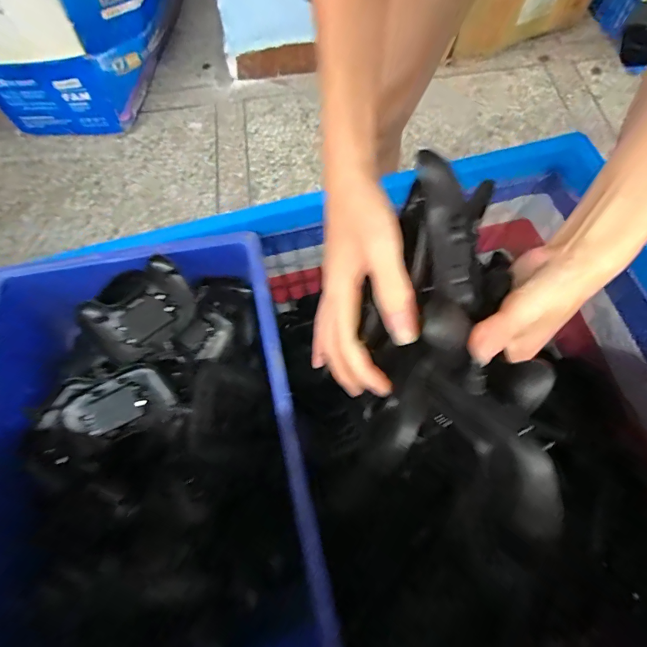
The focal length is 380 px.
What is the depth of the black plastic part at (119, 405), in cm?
40.5
